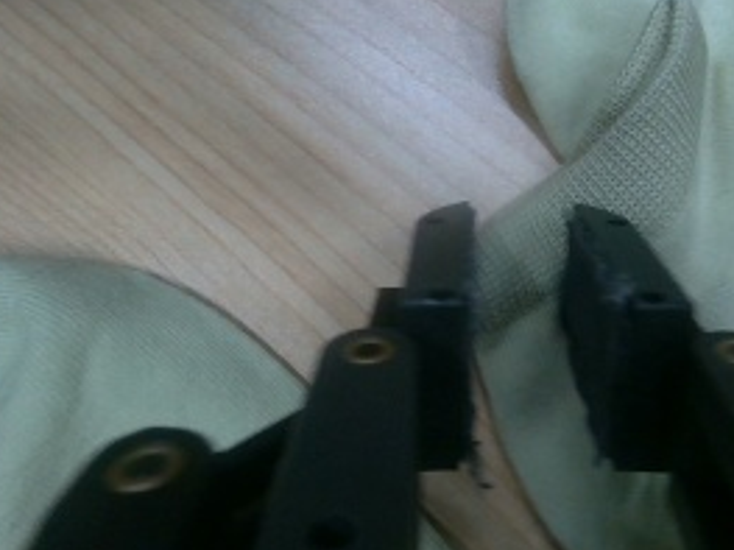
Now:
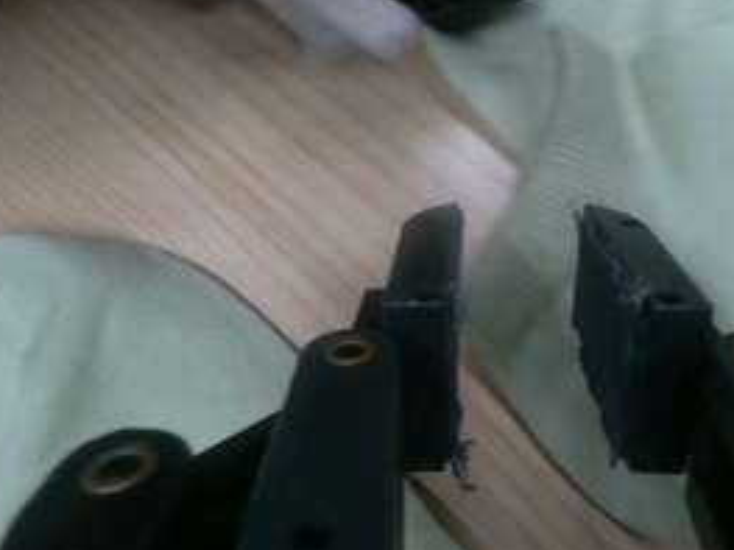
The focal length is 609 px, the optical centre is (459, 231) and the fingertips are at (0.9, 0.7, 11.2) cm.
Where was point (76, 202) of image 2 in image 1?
[45, 216]
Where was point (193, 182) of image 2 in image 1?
[184, 194]
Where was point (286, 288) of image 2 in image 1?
[296, 317]
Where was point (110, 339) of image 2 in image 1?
[93, 381]
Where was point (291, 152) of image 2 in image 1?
[297, 159]
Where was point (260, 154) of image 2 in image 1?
[262, 162]
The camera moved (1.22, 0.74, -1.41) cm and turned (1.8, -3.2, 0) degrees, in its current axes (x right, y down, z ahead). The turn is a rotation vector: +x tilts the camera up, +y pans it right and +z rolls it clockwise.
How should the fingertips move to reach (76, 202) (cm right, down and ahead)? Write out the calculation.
Match in image 1: (45, 216)
Lens distortion: small
Without the rotation = (45, 216) rotated by (-1.8, 3.2, 0) degrees = (93, 235)
Shift in y = 235 − 202 = 33 px
Pixels from centre = 235 − 231 = 4 px
Depth = (focal length × move down − pixels from centre × move ahead) / shift = (609 × 0.74 − 4 × (-1.41)) / 33 = (450.66 − (-5.64)) / 33 = 456.3 / 33 = 13.8 cm
Right of the camera = (x − centre x) × depth / focal length = (76 − 459) × 13.8 / 609 = -8.7 cm
Down from the camera = (y − centre y) × depth / focal length = (202 − 231) × 13.8 / 609 = -0.7 cm
Offset = (right, down, depth) − fingertips = (-8.7, -0.7, 13.8) − (0.9, 0.7, 11.2) = (-9.6, -1.4, 2.6) cm
Between the fingers? no
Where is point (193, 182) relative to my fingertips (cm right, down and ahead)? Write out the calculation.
Match in image 1: (184, 194)
Lens distortion: small
Without the rotation = (184, 194) rotated by (-1.8, 3.2, 0) degrees = (224, 214)
Shift in y = 214 − 182 = 32 px
Pixels from centre = 214 − 231 = -17 px
Depth = (focal length × move down − pixels from centre × move ahead) / shift = (609 × 0.74 − (-17) × (-1.41)) / 32 = (450.66 − 23.97) / 32 = 426.69 / 32 = 13.3 cm
Right of the camera = (x − centre x) × depth / focal length = (193 − 459) × 13.3 / 609 = -5.8 cm
Down from the camera = (y − centre y) × depth / focal length = (182 − 231) × 13.3 / 609 = -1.1 cm
Offset = (right, down, depth) − fingertips = (-5.8, -1.1, 13.3) − (0.9, 0.7, 11.2) = (-6.7, -1.8, 2.1) cm
Between the fingers? no
